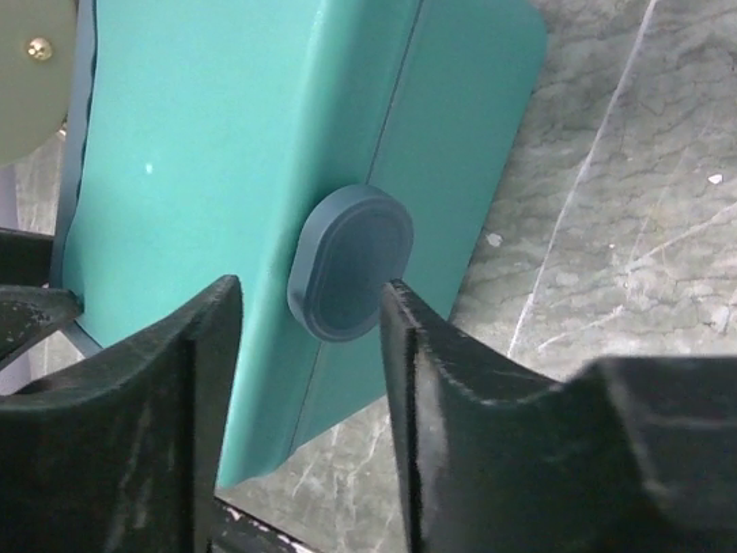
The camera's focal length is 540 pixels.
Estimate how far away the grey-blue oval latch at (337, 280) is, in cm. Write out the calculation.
Real size: about 4.6 cm
Opposite edges: (311, 333), (383, 191)
Size in the image = sqrt((383 - 311)^2 + (333 - 191)^2) = 159 px
Distance from the camera = focal length * real size / size in the image = 540 * 4.6 / 159 = 15.6 cm
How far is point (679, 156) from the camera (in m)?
0.222
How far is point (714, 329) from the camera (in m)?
0.218
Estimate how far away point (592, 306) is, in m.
0.248
